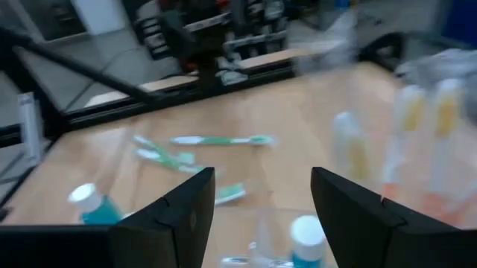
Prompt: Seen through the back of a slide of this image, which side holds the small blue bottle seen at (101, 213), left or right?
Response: Right

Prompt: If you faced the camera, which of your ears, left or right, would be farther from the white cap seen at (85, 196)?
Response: Left

